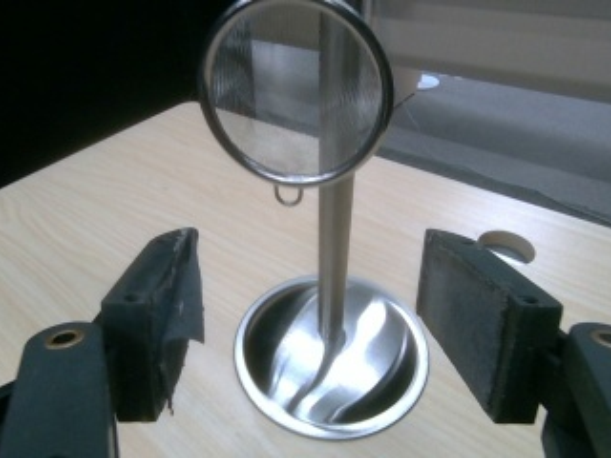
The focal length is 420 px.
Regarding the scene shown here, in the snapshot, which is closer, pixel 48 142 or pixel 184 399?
pixel 184 399

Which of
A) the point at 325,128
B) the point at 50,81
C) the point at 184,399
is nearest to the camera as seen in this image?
the point at 325,128

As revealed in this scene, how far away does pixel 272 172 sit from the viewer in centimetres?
16.2

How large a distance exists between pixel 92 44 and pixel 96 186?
2.616 ft

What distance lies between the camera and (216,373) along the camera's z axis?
0.30 metres

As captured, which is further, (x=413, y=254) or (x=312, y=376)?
(x=413, y=254)

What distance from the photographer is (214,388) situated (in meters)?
0.29

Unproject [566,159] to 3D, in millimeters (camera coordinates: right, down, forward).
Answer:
(1048, -282, 1762)

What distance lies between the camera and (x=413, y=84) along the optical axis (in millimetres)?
2146

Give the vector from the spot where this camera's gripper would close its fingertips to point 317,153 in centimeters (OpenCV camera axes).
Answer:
(0.5, -3.5, 4.7)

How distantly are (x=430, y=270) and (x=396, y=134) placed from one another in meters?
1.93

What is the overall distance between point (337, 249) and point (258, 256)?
161 millimetres

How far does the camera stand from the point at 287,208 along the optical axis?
0.45m

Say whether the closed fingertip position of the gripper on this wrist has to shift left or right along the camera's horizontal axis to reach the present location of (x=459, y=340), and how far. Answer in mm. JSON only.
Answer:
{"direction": "right", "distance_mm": 32}

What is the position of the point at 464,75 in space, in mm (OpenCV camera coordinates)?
(582, -565, 1573)

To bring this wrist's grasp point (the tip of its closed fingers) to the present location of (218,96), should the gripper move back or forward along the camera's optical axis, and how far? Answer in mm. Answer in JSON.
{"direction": "forward", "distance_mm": 34}

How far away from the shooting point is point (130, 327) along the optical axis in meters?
0.07

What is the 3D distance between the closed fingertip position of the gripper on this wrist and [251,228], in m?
0.32

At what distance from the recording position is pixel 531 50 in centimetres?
141.9

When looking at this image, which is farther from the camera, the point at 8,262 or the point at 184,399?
the point at 8,262

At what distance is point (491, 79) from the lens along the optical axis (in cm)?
153.5

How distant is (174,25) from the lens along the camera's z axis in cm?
129.3

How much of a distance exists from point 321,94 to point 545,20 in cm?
154.0

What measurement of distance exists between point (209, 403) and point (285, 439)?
5.9 centimetres

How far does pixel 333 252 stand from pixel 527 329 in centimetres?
17.8

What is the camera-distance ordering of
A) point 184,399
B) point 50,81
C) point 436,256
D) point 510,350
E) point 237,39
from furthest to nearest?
1. point 50,81
2. point 184,399
3. point 237,39
4. point 436,256
5. point 510,350

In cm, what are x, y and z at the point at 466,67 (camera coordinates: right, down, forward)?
(58.2, -58.7, 155.6)
